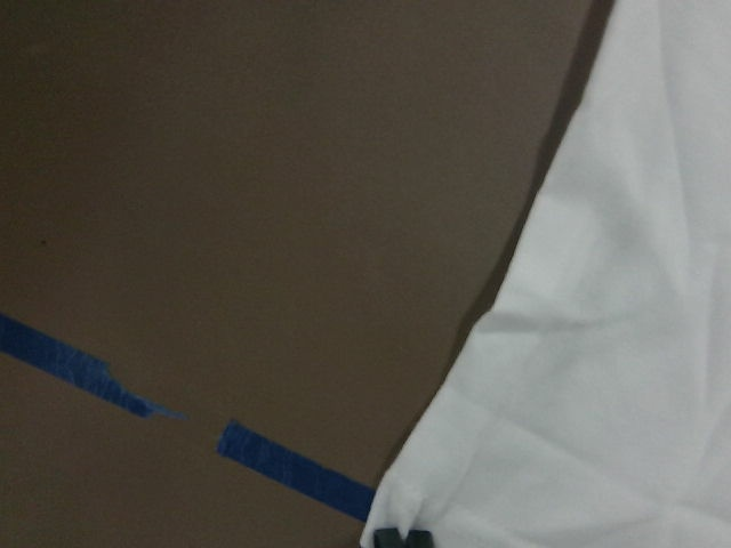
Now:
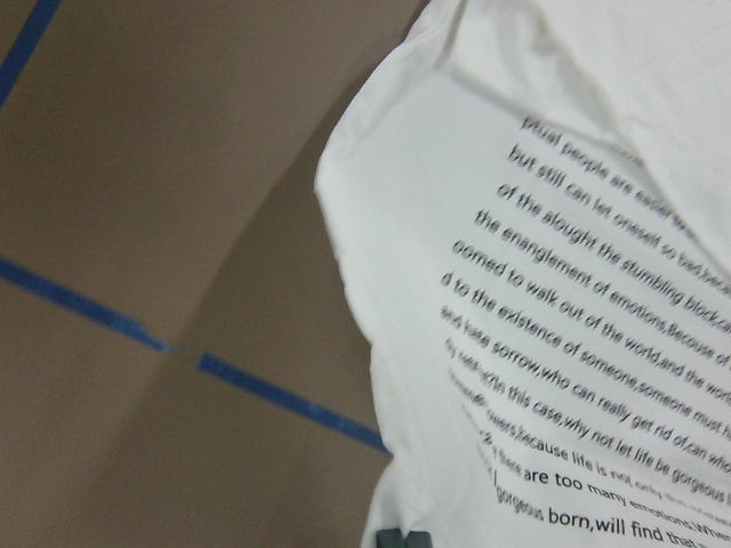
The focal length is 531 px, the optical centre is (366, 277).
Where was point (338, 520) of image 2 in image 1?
out of view
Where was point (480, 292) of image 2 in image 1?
out of view
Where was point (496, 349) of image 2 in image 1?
out of view
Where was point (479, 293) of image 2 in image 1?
out of view
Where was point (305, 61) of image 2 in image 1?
out of view
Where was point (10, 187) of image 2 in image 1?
out of view
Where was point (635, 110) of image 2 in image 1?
out of view
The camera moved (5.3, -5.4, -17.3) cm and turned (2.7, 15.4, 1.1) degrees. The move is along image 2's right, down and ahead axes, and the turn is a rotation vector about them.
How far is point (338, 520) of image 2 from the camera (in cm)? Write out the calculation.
Match in image 1: out of view, so can't triangulate
Estimated depth ≈ 33.6 cm
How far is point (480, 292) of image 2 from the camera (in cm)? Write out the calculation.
Match in image 1: out of view, so can't triangulate
Estimated depth ≈ 34.7 cm
